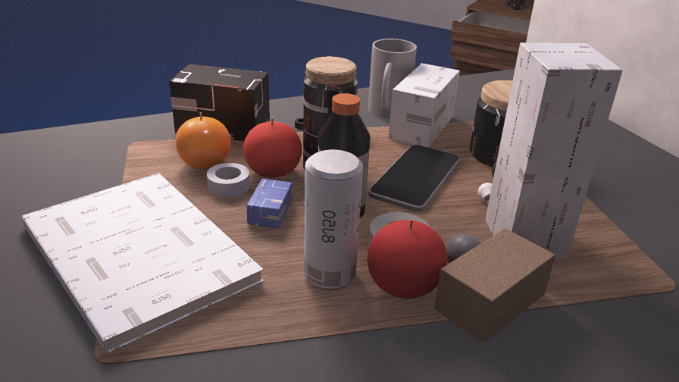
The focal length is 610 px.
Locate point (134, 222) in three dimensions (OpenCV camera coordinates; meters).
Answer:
(-0.224, 0.034, 0.666)

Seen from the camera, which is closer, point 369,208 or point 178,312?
point 178,312

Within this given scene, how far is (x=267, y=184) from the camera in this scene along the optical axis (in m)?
0.724

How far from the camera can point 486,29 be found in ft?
7.378

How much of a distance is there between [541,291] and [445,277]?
112 millimetres

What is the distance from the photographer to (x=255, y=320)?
0.567 meters

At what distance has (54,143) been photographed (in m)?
0.850

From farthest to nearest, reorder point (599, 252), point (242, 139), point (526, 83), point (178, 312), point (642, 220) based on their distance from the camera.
point (242, 139)
point (642, 220)
point (599, 252)
point (526, 83)
point (178, 312)

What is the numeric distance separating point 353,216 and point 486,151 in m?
0.329

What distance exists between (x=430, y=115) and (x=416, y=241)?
0.330 metres

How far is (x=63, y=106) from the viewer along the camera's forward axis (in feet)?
8.202

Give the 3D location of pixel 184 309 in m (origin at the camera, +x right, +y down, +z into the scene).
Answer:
(-0.144, 0.110, 0.564)

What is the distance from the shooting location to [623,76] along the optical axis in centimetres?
97.6

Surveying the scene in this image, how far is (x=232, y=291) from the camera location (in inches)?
23.41

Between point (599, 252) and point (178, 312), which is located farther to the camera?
point (599, 252)

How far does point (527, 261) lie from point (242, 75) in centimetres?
49.3

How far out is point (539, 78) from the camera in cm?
56.7
